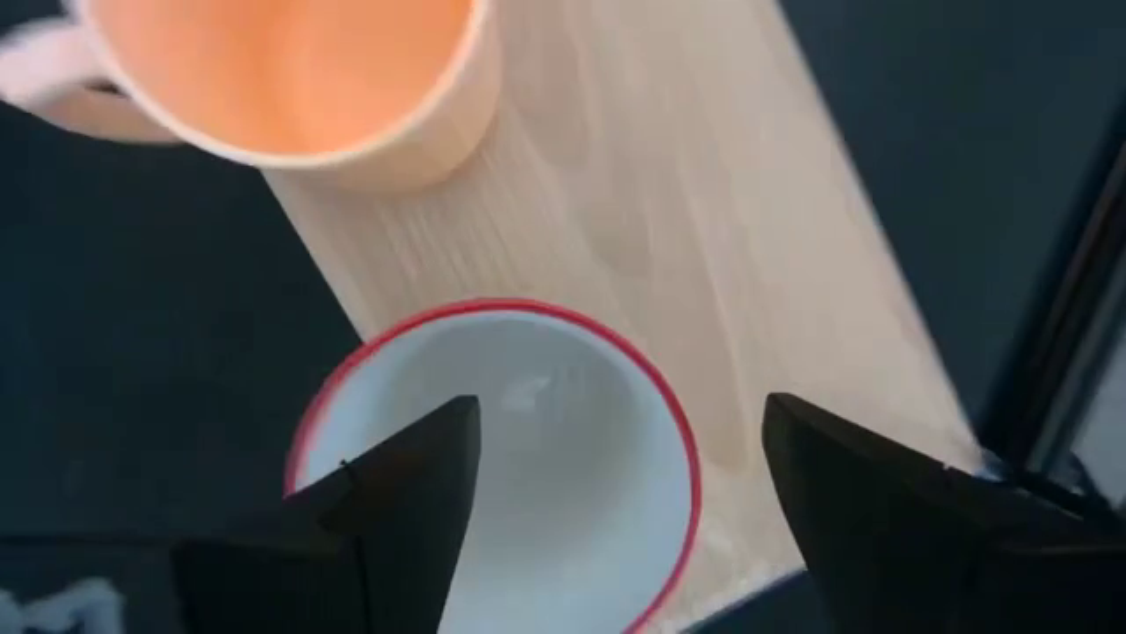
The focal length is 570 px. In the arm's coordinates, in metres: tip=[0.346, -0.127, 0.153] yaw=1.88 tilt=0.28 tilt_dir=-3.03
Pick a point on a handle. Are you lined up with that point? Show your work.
Handle: at (48, 64)
Going straight down, the gripper lands at: (578, 344)
Gap right in the image ≈ -0.123 m
Gap up in the image ≈ 0.074 m
Image right, in the arm's axes = (cos(yaw), sin(yaw)) = (cos(1.88), sin(1.88)) = (-0.304, 0.953)
Image up, in the arm's axes = (-sin(yaw), cos(yaw)) = (-0.953, -0.304)
Move = gap right · image right + gap up · image up = -0.123 · (-0.304, 0.953) + 0.074 · (-0.953, -0.304) = (-0.033, -0.140) m
Goal = tip + move = (0.346, -0.127) + (-0.033, -0.140) = (0.313, -0.267) m
Distance to move = √((-0.033)² + (-0.140)²) = 0.144 m
Lined up (within 0.02 m)? 0.144 ≥ 0.02, so no
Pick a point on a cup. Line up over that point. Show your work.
Cup: at (338, 90)
Going straight down, the gripper lands at: (578, 344)
Gap right in the image ≈ -0.084 m
Gap up in the image ≈ 0.091 m
Image right, in the arm's axes = (cos(yaw), sin(yaw)) = (cos(1.88), sin(1.88)) = (-0.304, 0.953)
Image up, in the arm's axes = (-sin(yaw), cos(yaw)) = (-0.953, -0.304)
Move = gap right · image right + gap up · image up = -0.084 · (-0.304, 0.953) + 0.091 · (-0.953, -0.304) = (-0.061, -0.108) m
Goal = tip + move = (0.346, -0.127) + (-0.061, -0.108) = (0.285, -0.235) m
Distance to move = √((-0.061)² + (-0.108)²) = 0.124 m
Lined up to begin with (within 0.02 m)? 0.124 ≥ 0.02, so no
